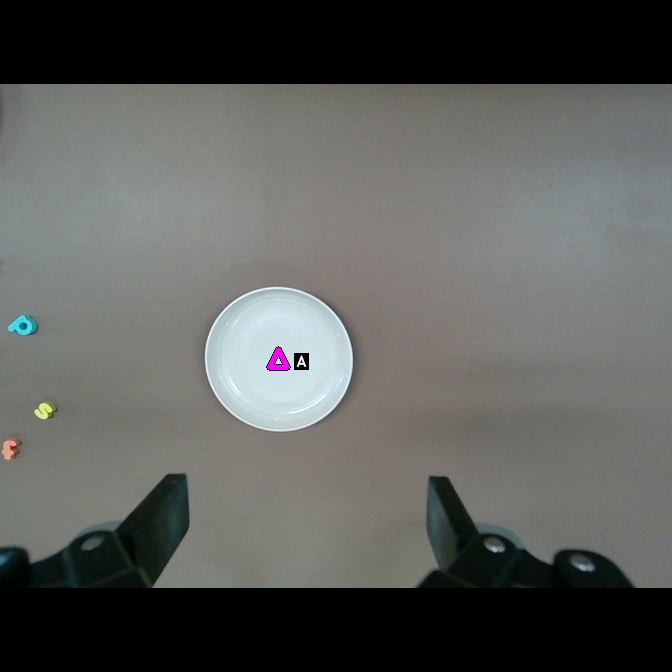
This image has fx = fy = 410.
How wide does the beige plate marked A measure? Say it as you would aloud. Twenty centimetres
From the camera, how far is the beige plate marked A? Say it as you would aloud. Fifty-six centimetres
